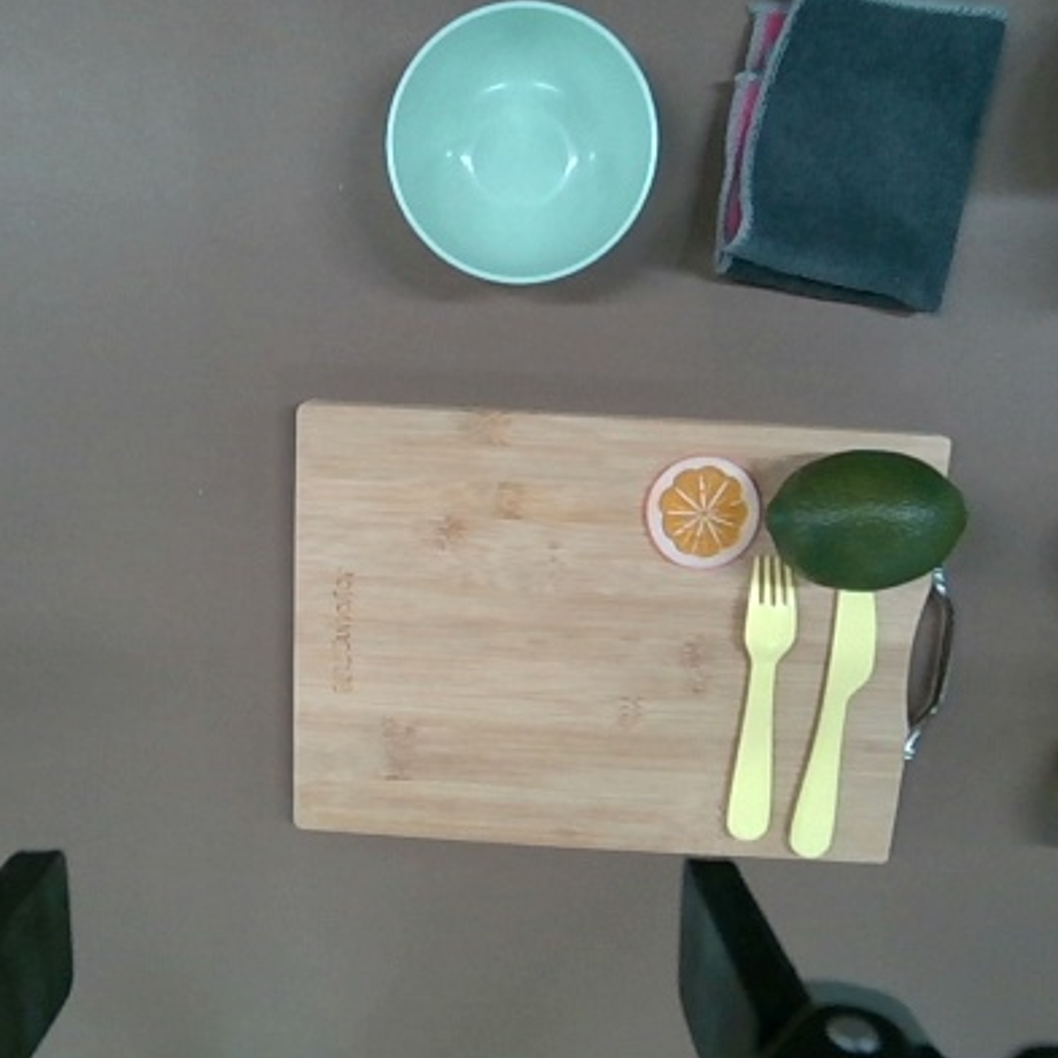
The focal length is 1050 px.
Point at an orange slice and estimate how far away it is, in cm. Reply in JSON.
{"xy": [701, 507], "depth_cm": 52.5}
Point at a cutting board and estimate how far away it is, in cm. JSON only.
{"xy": [515, 677], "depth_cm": 55.4}
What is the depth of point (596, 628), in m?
0.545
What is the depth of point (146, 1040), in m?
0.625
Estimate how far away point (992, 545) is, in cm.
53.7
